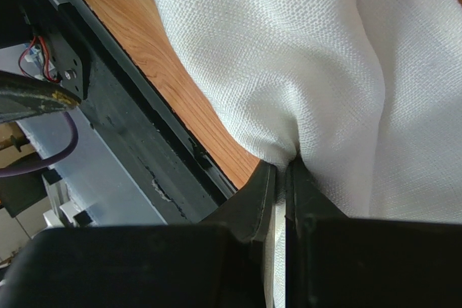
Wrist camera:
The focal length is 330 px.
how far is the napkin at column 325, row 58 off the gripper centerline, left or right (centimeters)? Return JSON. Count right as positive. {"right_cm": 1.5}
